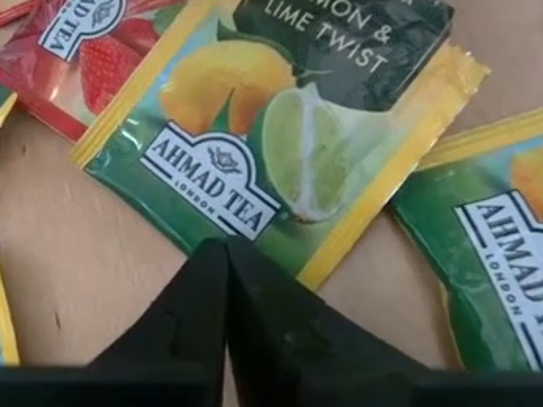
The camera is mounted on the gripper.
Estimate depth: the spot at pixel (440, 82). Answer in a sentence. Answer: The distance between the lens and the spot at pixel (440, 82) is 10.9cm.
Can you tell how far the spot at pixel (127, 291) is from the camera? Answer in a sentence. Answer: From where the picture was taken, the spot at pixel (127, 291) is about 11.1cm away.
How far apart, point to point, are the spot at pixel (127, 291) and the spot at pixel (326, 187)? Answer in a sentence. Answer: From the spot at pixel (127, 291) to the spot at pixel (326, 187) it is 4.9cm.
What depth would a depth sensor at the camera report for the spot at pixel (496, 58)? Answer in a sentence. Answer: The camera is separated from the spot at pixel (496, 58) by 12.3cm.
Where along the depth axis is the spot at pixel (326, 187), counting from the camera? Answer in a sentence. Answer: Along the camera's viewing axis, the spot at pixel (326, 187) is 10.8cm out.
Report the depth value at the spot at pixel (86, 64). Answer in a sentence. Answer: In this image, the depth of the spot at pixel (86, 64) is roughly 12.3cm.
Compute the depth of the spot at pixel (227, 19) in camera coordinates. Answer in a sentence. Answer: The spot at pixel (227, 19) has a depth from the camera of 11.8cm.
